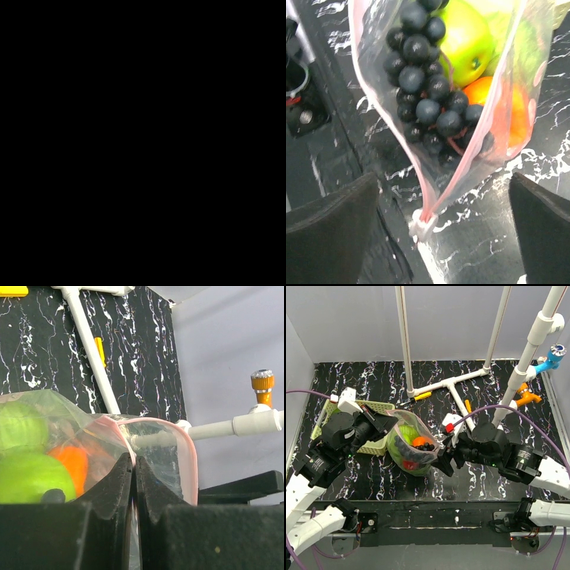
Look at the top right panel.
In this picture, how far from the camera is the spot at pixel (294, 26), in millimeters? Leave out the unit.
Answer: 398
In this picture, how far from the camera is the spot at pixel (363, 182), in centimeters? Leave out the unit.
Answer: 12.1
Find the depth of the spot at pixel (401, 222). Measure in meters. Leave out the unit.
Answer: 0.379
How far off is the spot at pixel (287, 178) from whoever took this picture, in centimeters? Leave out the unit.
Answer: 41.7
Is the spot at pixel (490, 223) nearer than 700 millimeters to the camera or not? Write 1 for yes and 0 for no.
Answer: 1
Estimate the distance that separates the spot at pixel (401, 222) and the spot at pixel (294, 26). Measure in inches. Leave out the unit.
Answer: 13.1
